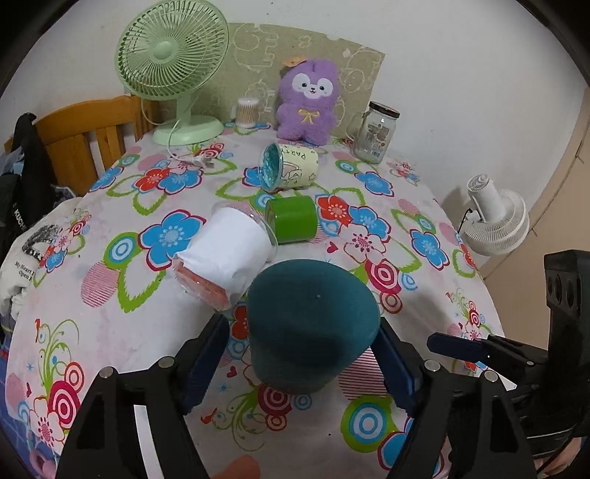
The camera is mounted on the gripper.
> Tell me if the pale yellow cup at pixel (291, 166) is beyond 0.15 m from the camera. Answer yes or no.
Yes.
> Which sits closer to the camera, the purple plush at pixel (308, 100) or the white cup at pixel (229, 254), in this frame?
The white cup.
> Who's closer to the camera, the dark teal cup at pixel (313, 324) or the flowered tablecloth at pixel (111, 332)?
The dark teal cup.
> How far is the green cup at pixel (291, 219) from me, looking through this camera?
0.231 m.
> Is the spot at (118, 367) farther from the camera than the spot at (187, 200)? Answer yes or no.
No.
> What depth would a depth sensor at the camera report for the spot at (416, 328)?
0.221 m.
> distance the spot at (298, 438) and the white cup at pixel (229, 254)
0.156 m.
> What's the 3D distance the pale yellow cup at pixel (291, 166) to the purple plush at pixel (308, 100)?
0.246 m.
